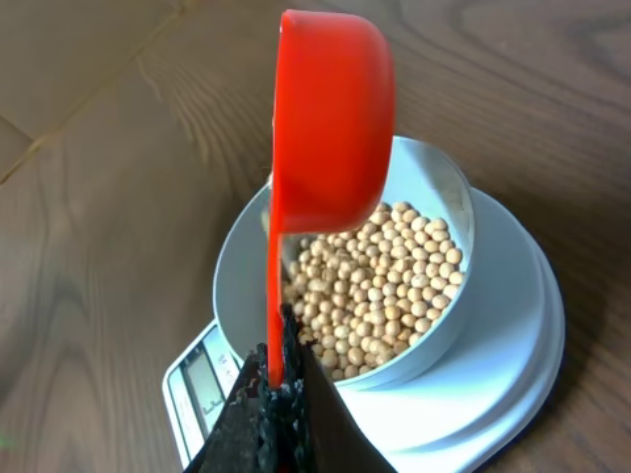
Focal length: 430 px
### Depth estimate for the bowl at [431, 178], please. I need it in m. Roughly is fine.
The depth is 0.19 m.

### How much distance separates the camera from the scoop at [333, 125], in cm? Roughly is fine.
Estimated at 11 cm.

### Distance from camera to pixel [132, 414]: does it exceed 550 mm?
no

